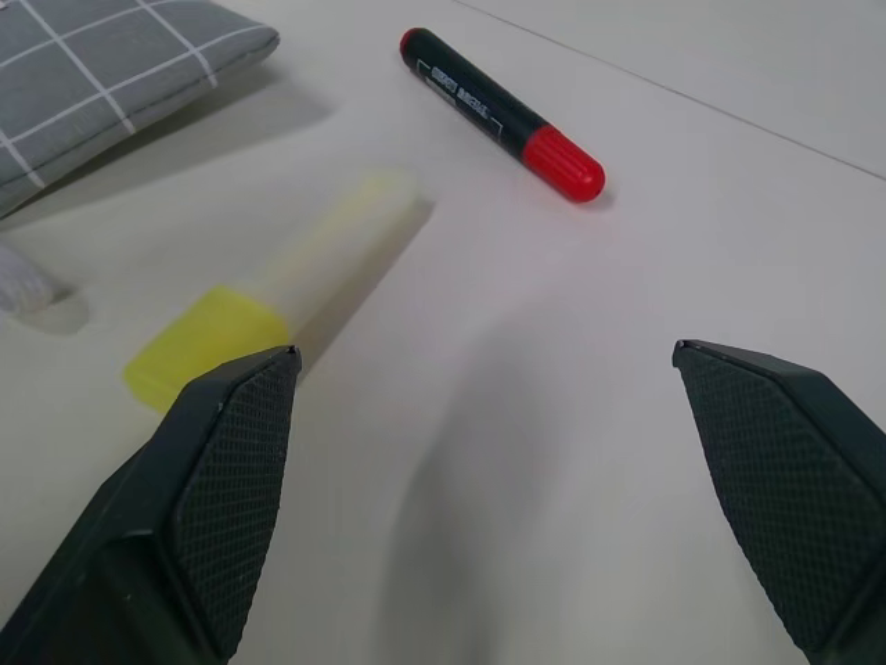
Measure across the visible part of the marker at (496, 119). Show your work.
True size ≈ 1.7 cm
Edges: (487, 132), (514, 98)
Size in pixels = √((514 - 487)² + (132 - 98)²) = 43 px
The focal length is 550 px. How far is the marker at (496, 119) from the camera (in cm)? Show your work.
Distance = focal length × true size / size in pixels = 550 × 1.7 / 43 = 21.7 cm
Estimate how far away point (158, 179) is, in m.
0.198
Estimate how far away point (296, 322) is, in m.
0.159
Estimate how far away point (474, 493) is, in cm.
13.8
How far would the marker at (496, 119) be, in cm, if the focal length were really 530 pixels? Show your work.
Distance = focal length × true size / size in pixels = 530 × 1.7 / 43 = 21.0 cm
